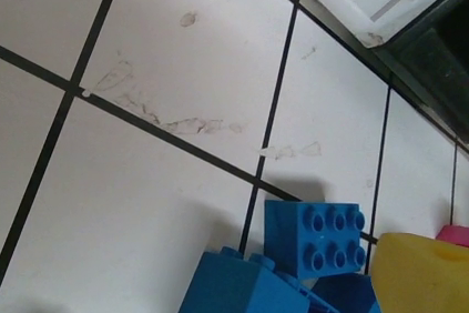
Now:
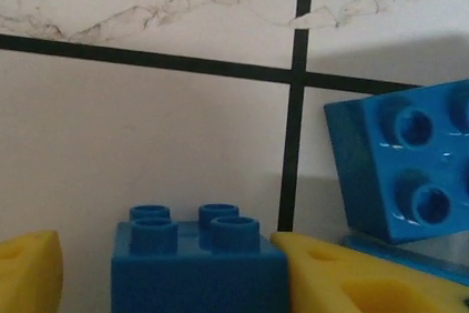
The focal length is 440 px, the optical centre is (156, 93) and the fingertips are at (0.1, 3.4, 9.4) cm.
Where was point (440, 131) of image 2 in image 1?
[324, 226]
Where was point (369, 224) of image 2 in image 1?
[284, 268]
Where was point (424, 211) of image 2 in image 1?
[315, 263]
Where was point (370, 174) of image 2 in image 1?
[293, 241]
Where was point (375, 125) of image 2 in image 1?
[301, 217]
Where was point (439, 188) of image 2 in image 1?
[321, 253]
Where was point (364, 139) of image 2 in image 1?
[294, 223]
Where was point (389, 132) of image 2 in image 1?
[306, 222]
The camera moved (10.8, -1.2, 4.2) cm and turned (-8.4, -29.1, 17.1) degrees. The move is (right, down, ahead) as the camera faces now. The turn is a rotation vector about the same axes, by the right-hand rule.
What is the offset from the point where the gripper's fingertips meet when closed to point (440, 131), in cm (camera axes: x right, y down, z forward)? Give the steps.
In image 1: (324, 226)
Lens distortion: small
Corrected for the turn = (324, 226) rotated by (8.4, 29.1, -17.1) degrees = (707, 81)
Shift in x = 707 - 440 = 267 px
Pixels from centre = 707 - 156 = 551 px
Depth = (focal length * move right - pixels from centre * move ahead) / shift = (440 * 10.8 - 551 * 4.2) / 267 = (4752 - 2314.2) / 267 = 2437.8 / 267 = 9.1 cm
Right of the camera = (x - centre x) * depth / focal length = (440 - 156) * 9.1 / 440 = 5.9 cm
Down from the camera = (y - centre y) * depth / focal length = (131 - 93) * 9.1 / 440 = 0.8 cm
From the fingertips = (right, down, depth) - fingertips = (5.9, 0.8, 9.1) - (0.1, 3.4, 9.4) = (5.8, -2.6, -0.3) cm
Would closing now pinch that exact spot? no
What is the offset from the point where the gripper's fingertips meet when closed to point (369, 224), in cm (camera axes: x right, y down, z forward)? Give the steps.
In image 1: (284, 268)
Lens distortion: small
Corrected for the turn = (284, 268) rotated by (8.4, 29.1, -17.1) degrees = (643, 149)
Shift in x = 643 - 369 = 274 px
Pixels from centre = 643 - 156 = 487 px
Depth = (focal length * move right - pixels from centre * move ahead) / shift = (440 * 10.8 - 487 * 4.2) / 274 = (4752 - 2045.4) / 274 = 2706.6 / 274 = 9.9 cm
Right of the camera = (x - centre x) * depth / focal length = (369 - 156) * 9.9 / 440 = 4.8 cm
Down from the camera = (y - centre y) * depth / focal length = (224 - 93) * 9.9 / 440 = 2.9 cm
From the fingertips = (right, down, depth) - fingertips = (4.8, 2.9, 9.9) - (0.1, 3.4, 9.4) = (4.7, -0.5, 0.5) cm
Would closing now pinch that exact spot? maybe
